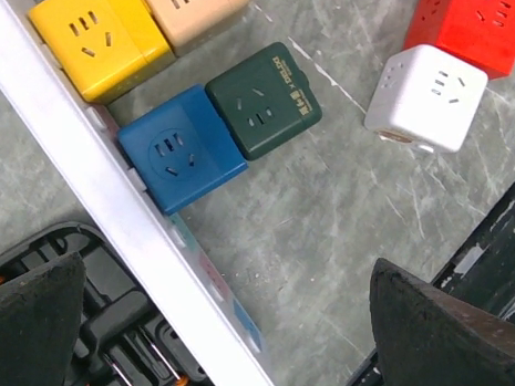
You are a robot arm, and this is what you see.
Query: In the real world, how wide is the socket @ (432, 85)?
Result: 3 inches
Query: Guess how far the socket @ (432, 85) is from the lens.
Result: 12 inches
